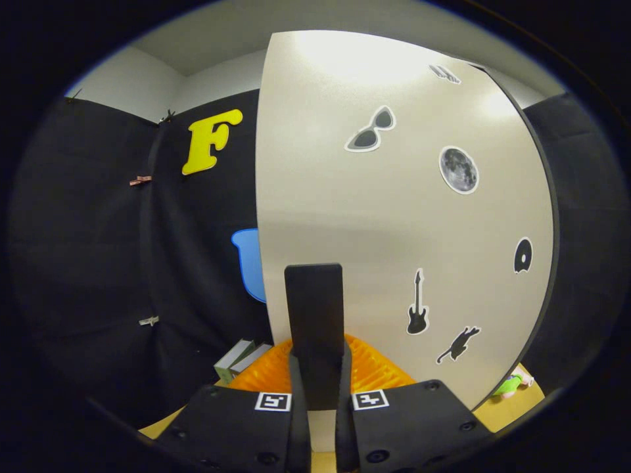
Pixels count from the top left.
**How far are point (194, 158) and the white cabinet door at (395, 217) from each other? Report lengths in centimeters. Digits only.**
104.8

**Between point (332, 179) and point (194, 158), what's closest to the camera?**
point (332, 179)

**is point (181, 324) nearer to camera compared to the white cabinet door at (395, 217)
Return a boolean.**
False

**Range to point (352, 217)? Report lengths in centimeters. Digits only.**
15.3

**From this vantage point, how far off is point (451, 115)? Report lengths in centimeters. Digits only.**
14.5

**So how far is point (467, 154) from point (181, 324)? Report lengths in centimeters. Digits only.**
121.9

**Calculate the distance from point (332, 179) to point (305, 169). Report lengths in centimeters. Digits only.**
2.2

